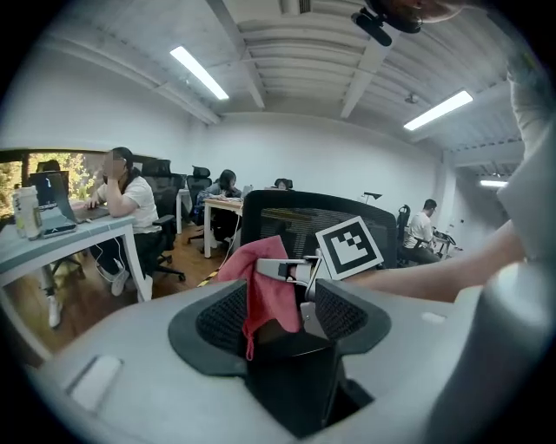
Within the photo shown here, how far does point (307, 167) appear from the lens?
247.7 centimetres

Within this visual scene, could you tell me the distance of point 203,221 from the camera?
5.259 feet

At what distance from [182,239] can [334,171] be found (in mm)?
2982

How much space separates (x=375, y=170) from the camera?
225.8 centimetres

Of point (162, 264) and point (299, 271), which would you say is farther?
point (162, 264)

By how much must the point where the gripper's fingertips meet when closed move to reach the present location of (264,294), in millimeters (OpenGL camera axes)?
(-35, -79, -96)

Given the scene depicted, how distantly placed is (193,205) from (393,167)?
3.746 metres

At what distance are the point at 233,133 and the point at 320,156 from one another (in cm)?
196.8

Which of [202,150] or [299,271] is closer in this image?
[299,271]

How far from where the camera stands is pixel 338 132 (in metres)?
2.223

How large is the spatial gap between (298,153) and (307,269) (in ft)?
8.731

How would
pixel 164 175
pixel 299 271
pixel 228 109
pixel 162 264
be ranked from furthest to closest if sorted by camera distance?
pixel 228 109 → pixel 162 264 → pixel 164 175 → pixel 299 271

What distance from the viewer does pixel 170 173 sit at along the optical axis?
97.9 cm

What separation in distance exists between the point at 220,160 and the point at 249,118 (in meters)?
1.161

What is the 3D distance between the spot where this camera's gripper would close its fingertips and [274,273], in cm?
9.3

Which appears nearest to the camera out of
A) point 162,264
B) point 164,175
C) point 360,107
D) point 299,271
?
point 299,271

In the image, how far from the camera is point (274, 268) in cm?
19.7

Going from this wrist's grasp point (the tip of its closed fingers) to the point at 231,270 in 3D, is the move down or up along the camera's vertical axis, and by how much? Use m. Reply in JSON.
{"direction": "down", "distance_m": 0.035}

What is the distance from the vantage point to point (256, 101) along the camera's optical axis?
6.651 feet

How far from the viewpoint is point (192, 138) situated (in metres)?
2.640

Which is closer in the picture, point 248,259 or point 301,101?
point 248,259

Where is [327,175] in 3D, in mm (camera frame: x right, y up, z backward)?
(932, 838, -2447)

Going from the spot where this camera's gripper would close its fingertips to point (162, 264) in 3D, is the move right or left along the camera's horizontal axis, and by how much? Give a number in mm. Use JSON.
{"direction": "left", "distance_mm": 1337}

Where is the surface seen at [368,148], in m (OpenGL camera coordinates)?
(1.808, 1.413, -2.188)

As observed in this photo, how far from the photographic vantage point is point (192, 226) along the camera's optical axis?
2313 mm

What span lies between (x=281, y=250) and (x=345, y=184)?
2.651 m

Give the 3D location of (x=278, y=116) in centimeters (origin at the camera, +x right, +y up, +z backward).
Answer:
(-3.4, 211.9, -233.5)
